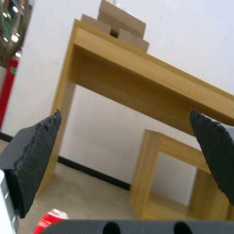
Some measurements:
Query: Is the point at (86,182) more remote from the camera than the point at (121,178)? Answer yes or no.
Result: no
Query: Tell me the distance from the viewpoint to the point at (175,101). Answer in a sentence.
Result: Along the camera's viewing axis, the point at (175,101) is 1.19 m out.
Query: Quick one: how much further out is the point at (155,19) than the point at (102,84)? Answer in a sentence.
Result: The distance from the camera to the point at (155,19) minus the distance to the point at (102,84) comes out to 0.35 m.
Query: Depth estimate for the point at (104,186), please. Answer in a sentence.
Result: Measured from the camera, the point at (104,186) is 1.36 m away.
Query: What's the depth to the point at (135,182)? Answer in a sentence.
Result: From the viewpoint of this photo, the point at (135,182) is 1.29 m away.
